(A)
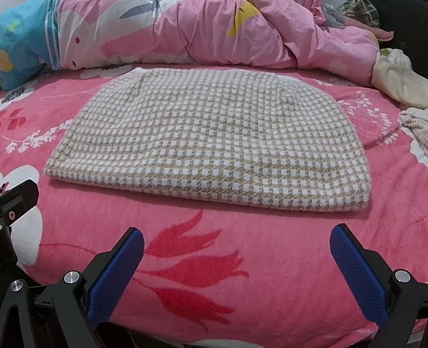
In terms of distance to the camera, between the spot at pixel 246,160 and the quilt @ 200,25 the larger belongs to the quilt @ 200,25.
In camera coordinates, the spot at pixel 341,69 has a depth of 539 mm.
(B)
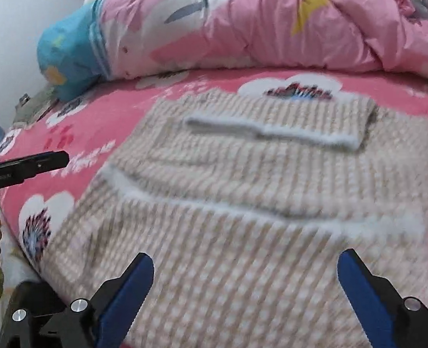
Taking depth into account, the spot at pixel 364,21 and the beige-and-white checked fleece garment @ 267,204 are 461 mm apart.
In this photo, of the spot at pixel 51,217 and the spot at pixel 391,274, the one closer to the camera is the spot at pixel 391,274.
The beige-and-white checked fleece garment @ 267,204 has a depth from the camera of 218 mm.
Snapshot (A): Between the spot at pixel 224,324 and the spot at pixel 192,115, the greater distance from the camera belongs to the spot at pixel 192,115.
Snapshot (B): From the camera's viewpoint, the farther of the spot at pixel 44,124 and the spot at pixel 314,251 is the spot at pixel 44,124.
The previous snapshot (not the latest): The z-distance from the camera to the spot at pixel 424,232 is 215 mm.
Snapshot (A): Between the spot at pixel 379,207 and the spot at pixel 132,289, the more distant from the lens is the spot at pixel 379,207.
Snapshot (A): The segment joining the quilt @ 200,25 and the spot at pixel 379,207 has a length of 622 mm.
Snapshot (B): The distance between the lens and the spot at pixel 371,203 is 186 mm.
